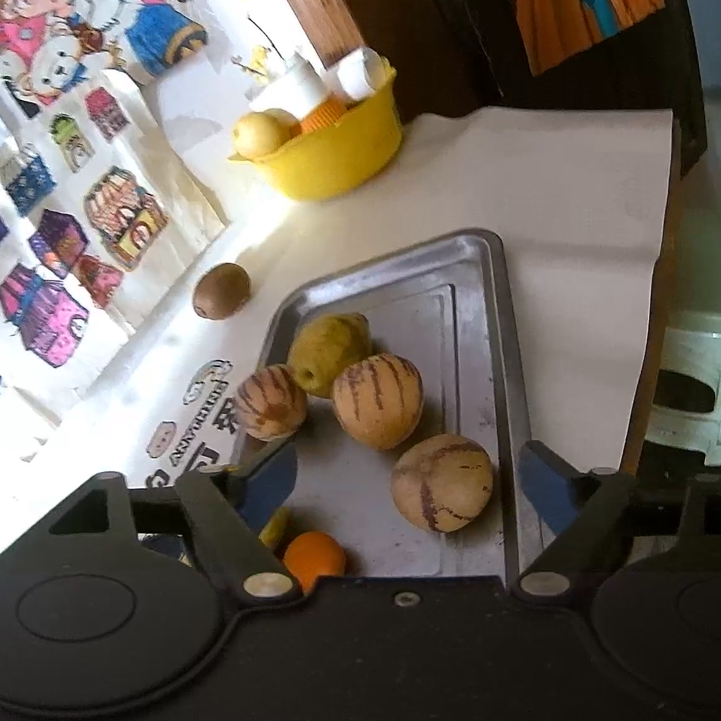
the striped fruit at column 379, row 394 distance from viewpoint (centimetres) = 25.6
width of the striped fruit at column 379, row 394 (centimetres) = 5.1
the brown fruit at column 442, row 480 grip opening (centimetres) = 5.0
distance the brown fruit at column 442, row 480 to the yellow bowl at column 319, row 163 (centimetres) = 37.4
the yellow bowl or the small orange nearer camera = small orange
